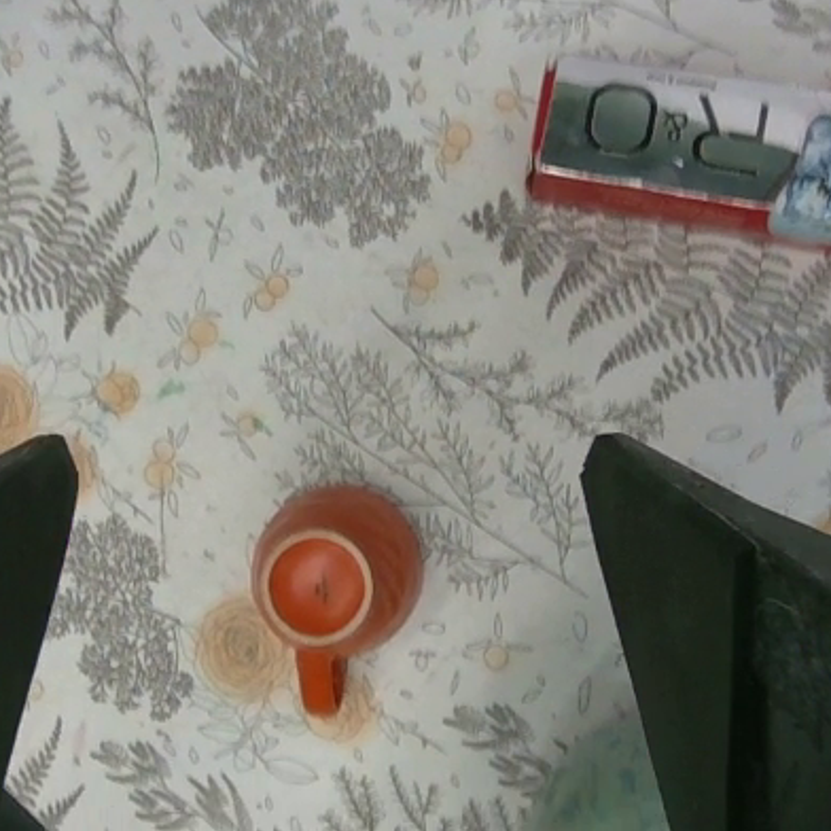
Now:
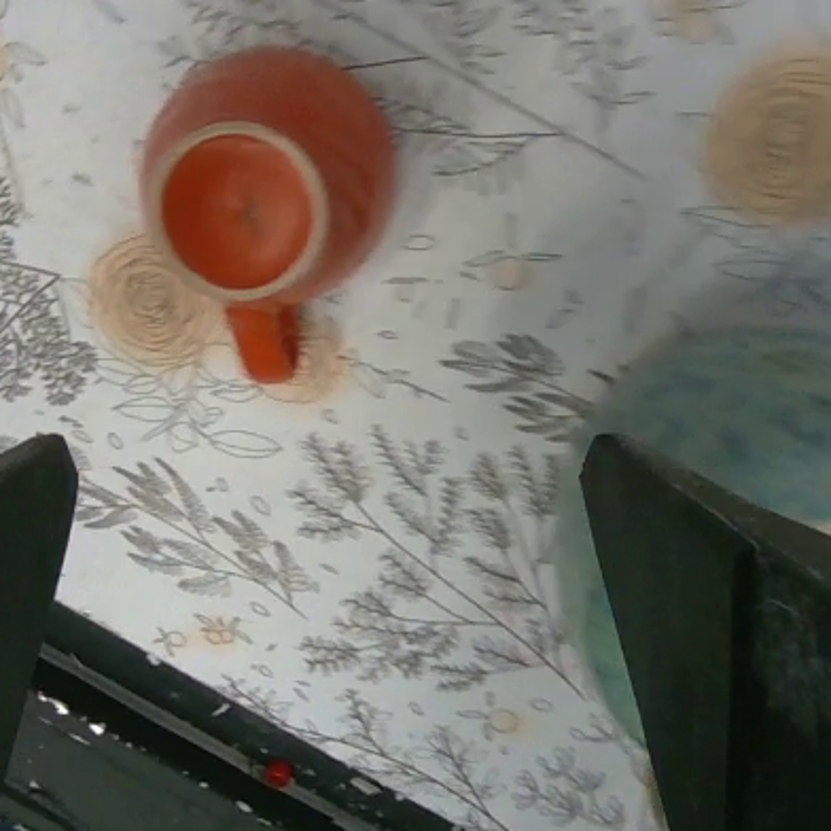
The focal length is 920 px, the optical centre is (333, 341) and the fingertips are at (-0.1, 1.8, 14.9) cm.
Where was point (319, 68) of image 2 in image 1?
[378, 503]
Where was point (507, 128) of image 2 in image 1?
[497, 555]
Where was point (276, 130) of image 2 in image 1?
[347, 538]
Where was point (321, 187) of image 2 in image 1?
[371, 578]
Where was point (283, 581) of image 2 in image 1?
out of view
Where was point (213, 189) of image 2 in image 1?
[302, 570]
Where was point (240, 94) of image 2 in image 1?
[327, 513]
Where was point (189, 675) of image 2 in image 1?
out of view
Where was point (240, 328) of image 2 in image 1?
[304, 670]
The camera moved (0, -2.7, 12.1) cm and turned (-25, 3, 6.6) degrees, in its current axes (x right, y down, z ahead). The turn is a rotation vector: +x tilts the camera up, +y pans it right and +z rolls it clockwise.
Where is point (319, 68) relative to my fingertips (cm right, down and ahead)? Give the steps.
Match in image 1: (378, 503)
Lens distortion: small
Corrected for the turn = (378, 503) rotated by (25, -3, -6.6) degrees = (324, 92)
Parallax in y = 92 - 68 = 24 px
Pixels from centre = 92 - 341 = -249 px
Depth = (focal length * move down - pixels from centre * move ahead) / parallax = (920 * (-2.7) - (-249) * 12.1) / 24 = (-2484 - (-3012.9)) / 24 = 528.9 / 24 = 22.0 cm
Right of the camera = (x - centre x) * depth / focal length = (319 - 333) * 22.0 / 920 = -0.3 cm
Down from the camera = (y - centre y) * depth / focal length = (68 - 341) * 22.0 / 920 = -6.5 cm
From the fingertips = (right, down, depth) - fingertips = (-0.3, -6.5, 22.0) - (-0.1, 1.8, 14.9) = (-0.2, -8.3, 7.1) cm
Between the fingers? no
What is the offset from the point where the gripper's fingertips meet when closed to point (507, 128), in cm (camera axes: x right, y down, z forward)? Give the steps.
Match in image 1: (497, 555)
Lens distortion: small
Corrected for the turn = (497, 555) rotated by (25, -3, -6.6) degrees = (447, 130)
Parallax in x = 447 - 507 = -60 px
Pixels from centre = 447 - 333 = 114 px
Depth = (focal length * move right - pixels from centre * move ahead) / parallax = (920 * 0 - 114 * 12.1) / (-60) = (0 - 1379.4) / (-60) = -1379.4 / (-60) = 23.0 cm
Right of the camera = (x - centre x) * depth / focal length = (507 - 333) * 23.0 / 920 = 4.3 cm
Down from the camera = (y - centre y) * depth / focal length = (128 - 341) * 23.0 / 920 = -5.3 cm
From the fingertips = (right, down, depth) - fingertips = (4.3, -5.3, 23.0) - (-0.1, 1.8, 14.9) = (4.4, -7.1, 8.1) cm
Between the fingers? no
